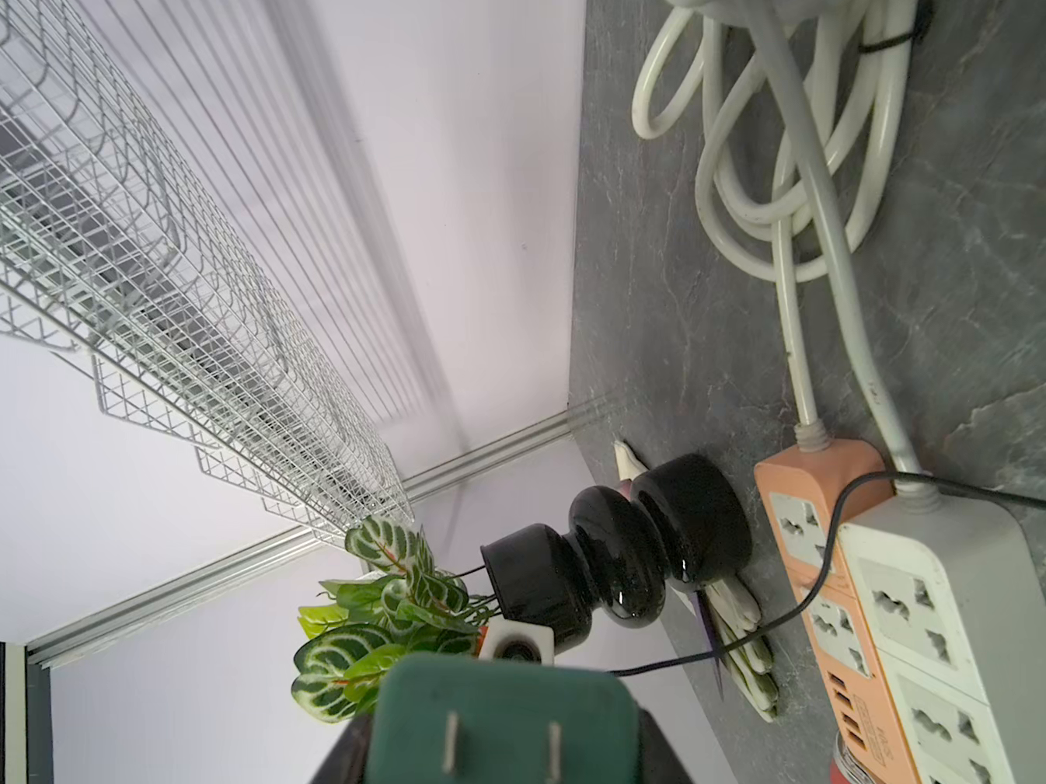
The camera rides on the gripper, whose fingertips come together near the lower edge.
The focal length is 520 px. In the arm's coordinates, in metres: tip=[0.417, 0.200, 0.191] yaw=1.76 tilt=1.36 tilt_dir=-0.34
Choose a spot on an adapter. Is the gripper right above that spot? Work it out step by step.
Adapter: at (943, 567)
Spot straight below the gripper: right of the image
Error right in the image ≈ 0.038 m, after correcting for the viewing angle (in raw pixels, the point is left of the landing spot)
Error up in the image ≈ -0.078 m
Image right, in the arm's axes = (cos(yaw), sin(yaw)) = (cos(1.76), sin(1.76)) = (-0.188, 0.982)
Image up, in the arm's axes = (-sin(yaw), cos(yaw)) = (-0.982, -0.188)
Move = error right × image right + error up × image up = 0.038 × (-0.188, 0.982) + (-0.078) × (-0.982, -0.188) = (0.069, 0.052) m
Target = tip + move = (0.417, 0.200) + (0.069, 0.052) = (0.486, 0.252) m
Distance to move = √(0.069² + 0.052²) = 0.086 m
Lined up (within 0.02 m)? 0.086 ≥ 0.02, so no
